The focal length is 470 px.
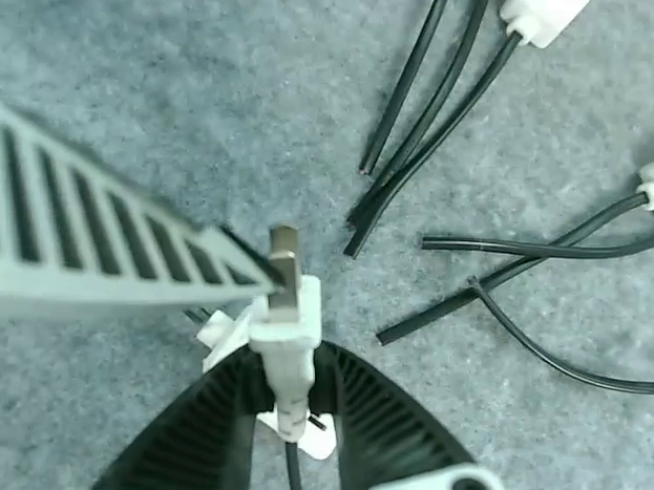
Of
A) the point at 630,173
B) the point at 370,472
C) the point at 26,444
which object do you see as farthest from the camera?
the point at 630,173

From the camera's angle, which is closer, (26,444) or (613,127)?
(26,444)

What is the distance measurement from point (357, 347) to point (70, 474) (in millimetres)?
101

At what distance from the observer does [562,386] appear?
0.178m

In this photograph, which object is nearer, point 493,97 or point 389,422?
point 389,422

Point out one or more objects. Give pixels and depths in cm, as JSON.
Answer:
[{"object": "white two-prong plug", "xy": [283, 321], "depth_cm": 10.1}]

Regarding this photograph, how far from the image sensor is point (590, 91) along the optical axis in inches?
7.92

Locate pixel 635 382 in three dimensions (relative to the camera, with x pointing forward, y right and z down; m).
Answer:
(0.181, 0.120, 0.053)

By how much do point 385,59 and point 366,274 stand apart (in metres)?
0.087

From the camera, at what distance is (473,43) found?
0.646ft

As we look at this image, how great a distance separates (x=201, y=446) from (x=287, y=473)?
0.283 feet

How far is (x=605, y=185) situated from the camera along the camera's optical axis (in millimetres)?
195

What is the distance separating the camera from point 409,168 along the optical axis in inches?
7.12

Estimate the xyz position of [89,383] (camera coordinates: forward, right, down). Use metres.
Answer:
(0.157, -0.078, 0.045)

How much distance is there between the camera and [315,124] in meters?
0.181

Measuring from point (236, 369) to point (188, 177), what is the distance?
89 mm

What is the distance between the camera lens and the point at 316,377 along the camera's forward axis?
0.113 m

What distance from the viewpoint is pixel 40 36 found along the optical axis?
0.173 metres
